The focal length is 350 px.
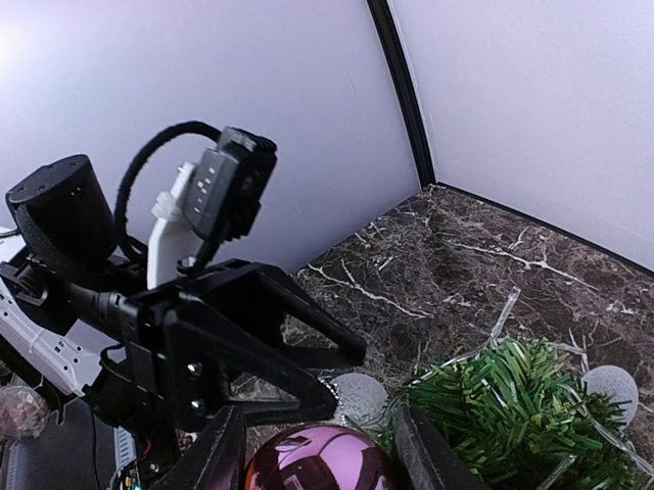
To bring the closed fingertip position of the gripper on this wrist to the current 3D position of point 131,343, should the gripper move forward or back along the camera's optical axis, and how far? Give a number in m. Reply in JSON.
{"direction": "forward", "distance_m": 0.052}

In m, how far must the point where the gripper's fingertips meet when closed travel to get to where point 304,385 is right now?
0.05

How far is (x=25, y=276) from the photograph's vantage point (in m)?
0.20

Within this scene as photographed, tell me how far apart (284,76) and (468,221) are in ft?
1.44

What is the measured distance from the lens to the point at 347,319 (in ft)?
1.79

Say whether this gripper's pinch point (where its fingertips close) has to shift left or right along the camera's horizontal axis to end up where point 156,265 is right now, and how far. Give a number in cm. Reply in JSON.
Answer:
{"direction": "left", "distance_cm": 8.3}

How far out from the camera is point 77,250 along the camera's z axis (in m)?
0.17

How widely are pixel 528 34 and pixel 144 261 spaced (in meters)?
0.57

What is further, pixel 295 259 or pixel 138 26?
pixel 295 259

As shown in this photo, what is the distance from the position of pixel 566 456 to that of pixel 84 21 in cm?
69.5

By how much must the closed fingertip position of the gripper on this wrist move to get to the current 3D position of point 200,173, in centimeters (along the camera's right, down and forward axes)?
(-5.4, -8.5, 5.8)

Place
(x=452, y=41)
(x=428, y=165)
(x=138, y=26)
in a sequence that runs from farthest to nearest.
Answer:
(x=428, y=165), (x=452, y=41), (x=138, y=26)

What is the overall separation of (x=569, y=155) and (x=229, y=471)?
23.83 inches

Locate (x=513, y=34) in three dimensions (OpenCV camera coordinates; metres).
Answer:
(0.304, -0.329, 0.417)

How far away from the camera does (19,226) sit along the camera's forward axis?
155 mm

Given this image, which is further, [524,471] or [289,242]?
[289,242]

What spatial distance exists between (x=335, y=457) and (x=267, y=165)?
0.13 metres

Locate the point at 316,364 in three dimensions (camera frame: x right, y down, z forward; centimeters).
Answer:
(-0.1, 6.9, 19.4)

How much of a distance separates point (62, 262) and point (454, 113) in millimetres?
696

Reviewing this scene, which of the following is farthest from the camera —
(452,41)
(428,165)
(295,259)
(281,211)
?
(428,165)

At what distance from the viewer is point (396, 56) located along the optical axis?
656 millimetres

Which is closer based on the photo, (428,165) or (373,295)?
(373,295)

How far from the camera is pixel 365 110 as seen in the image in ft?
2.28

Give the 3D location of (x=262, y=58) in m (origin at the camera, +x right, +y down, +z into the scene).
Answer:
(-0.099, -0.333, 0.558)

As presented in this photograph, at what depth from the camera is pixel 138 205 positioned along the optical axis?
0.55m

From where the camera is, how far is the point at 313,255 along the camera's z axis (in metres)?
0.76

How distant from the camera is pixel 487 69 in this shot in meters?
0.50
